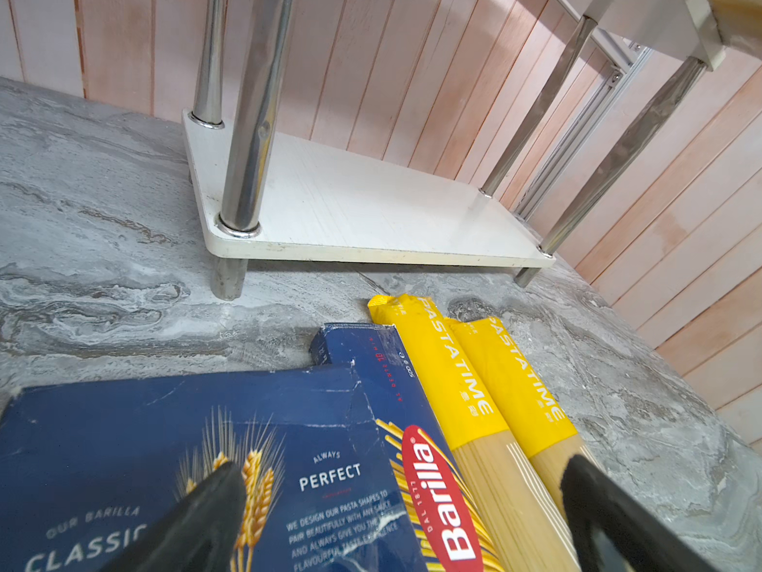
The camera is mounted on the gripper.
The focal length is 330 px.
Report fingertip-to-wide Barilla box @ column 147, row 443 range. 10.1 cm
